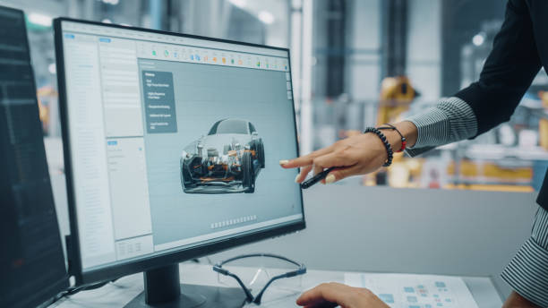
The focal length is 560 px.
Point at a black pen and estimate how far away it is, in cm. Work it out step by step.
Position in the image: (317, 178)
Endpoints: (301, 187), (335, 166)
Apparent span = √((335 - 301)² + (187 - 166)²) = 40 px
Actual span ≈ 5.3 cm
Distance = focal length · actual span / apparent span = 560 · 5.3 / 40 = 74.2 cm
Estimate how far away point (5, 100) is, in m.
0.646
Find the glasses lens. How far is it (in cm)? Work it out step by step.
Position in the image: (262, 276)
Endpoints: (218, 274), (302, 284)
Apparent span = √((302 - 218)² + (284 - 274)²) = 85 px
Actual span ≈ 15.0 cm
Distance = focal length · actual span / apparent span = 560 · 15.0 / 85 = 98.8 cm
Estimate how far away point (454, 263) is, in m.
1.074
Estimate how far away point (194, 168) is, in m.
0.808
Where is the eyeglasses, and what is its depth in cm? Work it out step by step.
Position in the image: (269, 283)
Endpoints: (213, 269), (305, 271)
Apparent span = √((305 - 213)² + (271 - 269)²) = 92 px
Actual span ≈ 15.1 cm
Distance = focal length · actual span / apparent span = 560 · 15.1 / 92 = 91.9 cm
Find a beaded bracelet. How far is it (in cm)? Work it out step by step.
Position in the image: (384, 142)
Endpoints: (372, 127), (391, 163)
Apparent span = √((391 - 372)² + (163 - 127)²) = 41 px
Actual span ≈ 6.1 cm
Distance = focal length · actual span / apparent span = 560 · 6.1 / 41 = 83.3 cm
